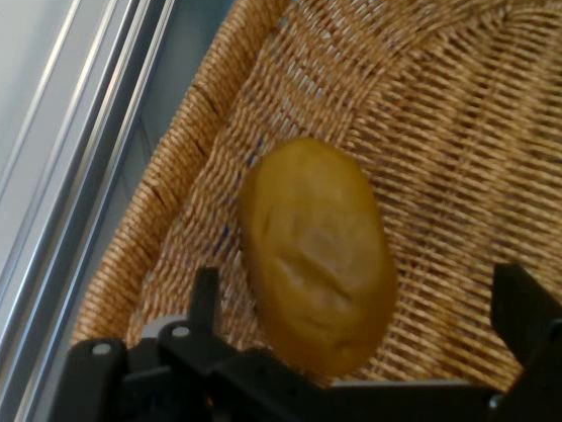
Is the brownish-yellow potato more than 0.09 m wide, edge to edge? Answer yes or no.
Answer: No
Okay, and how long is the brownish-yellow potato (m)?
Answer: Approximately 0.089 m
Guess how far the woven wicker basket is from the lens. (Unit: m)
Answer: Approximately 0.282 m
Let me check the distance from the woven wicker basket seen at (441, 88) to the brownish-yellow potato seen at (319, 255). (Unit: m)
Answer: Approximately 0.114 m
